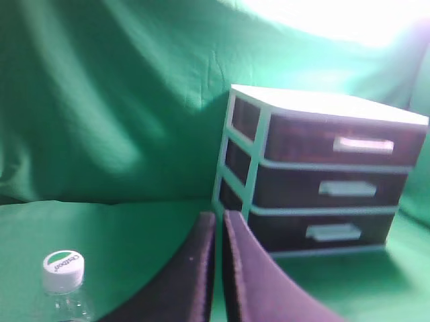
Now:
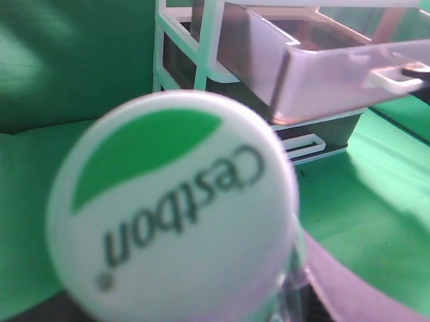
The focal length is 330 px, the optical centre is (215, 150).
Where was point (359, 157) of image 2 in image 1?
[399, 256]
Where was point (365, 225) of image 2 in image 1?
[402, 309]
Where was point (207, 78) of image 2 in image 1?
[259, 164]
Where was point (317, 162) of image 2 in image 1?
[356, 254]
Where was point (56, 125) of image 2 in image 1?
[139, 203]
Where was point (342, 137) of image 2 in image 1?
[379, 235]
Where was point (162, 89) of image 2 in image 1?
[222, 180]
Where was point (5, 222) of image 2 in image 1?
[96, 261]
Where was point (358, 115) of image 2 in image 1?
[391, 214]
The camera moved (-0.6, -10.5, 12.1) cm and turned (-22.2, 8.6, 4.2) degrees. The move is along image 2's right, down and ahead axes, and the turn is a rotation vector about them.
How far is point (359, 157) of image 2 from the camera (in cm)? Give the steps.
In image 1: (399, 256)
Lens distortion: small
Without the rotation = (399, 256) rotated by (22.2, -8.6, -4.2) degrees = (335, 111)
Parallax in y = 111 - 157 = -46 px
Pixels from centre = 111 - 150 = -39 px
Depth = (focal length × move down - pixels from centre × move ahead) / parallax = (330 × (-10.5) - (-39) × 12.1) / (-46) = (-3465 - (-471.9)) / (-46) = -2993.1 / (-46) = 65.1 cm
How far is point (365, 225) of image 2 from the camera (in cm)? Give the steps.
In image 1: (402, 309)
Lens distortion: small
Without the rotation = (402, 309) rotated by (22.2, -8.6, -4.2) degrees = (333, 155)
Parallax in y = 155 - 225 = -70 px
Pixels from centre = 155 - 150 = 5 px
Depth = (focal length × move down - pixels from centre × move ahead) / parallax = (330 × (-10.5) - 5 × 12.1) / (-70) = (-3465 - 60.5) / (-70) = -3525.5 / (-70) = 50.4 cm
